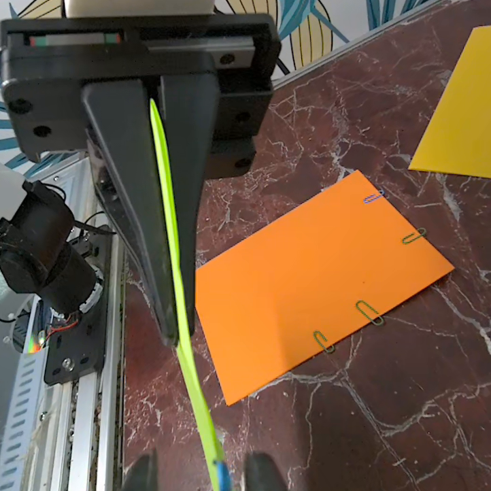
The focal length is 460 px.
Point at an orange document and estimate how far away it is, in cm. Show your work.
Pixel: (339, 262)
Opposite edges: (208, 344), (408, 221)
Size in the image = sqrt((408 - 208)**2 + (344 - 221)**2) = 235 px
Real size ~ 21.0 cm
Distance = focal length * real size / size in the image = 460 * 21.0 / 235 = 41.1 cm
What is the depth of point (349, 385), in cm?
35.1
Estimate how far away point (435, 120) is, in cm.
47.3
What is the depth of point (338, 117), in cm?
54.7
